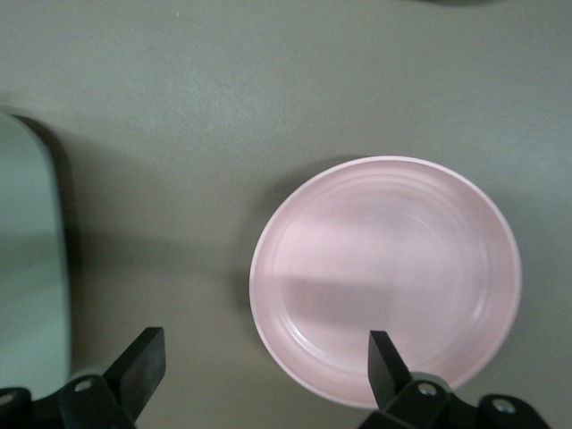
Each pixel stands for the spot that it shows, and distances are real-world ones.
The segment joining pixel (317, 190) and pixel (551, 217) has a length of 7 in.
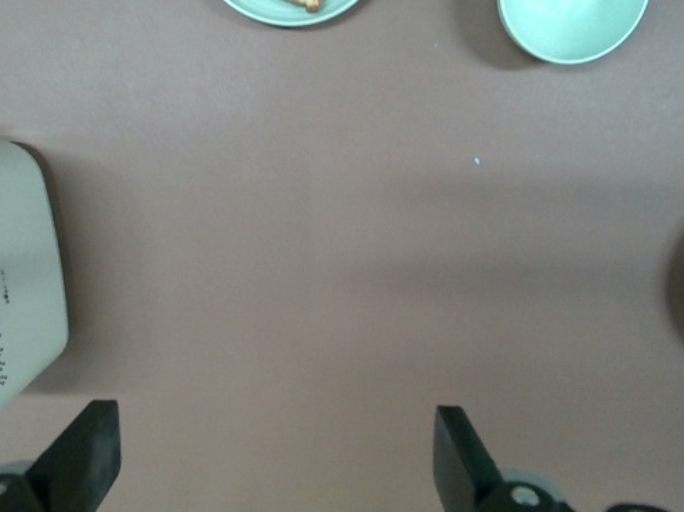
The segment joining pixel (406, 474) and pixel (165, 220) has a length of 16 in.
